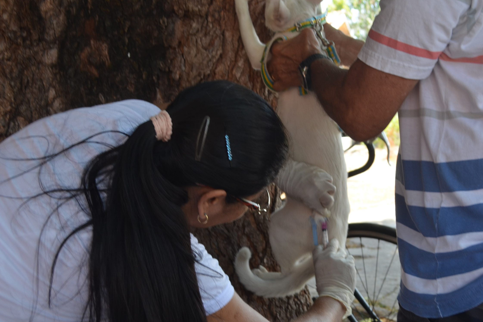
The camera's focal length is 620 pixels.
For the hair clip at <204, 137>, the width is 1.1cm.
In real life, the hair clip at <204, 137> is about 5.7cm long.
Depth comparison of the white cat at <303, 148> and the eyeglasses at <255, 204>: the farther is the white cat.
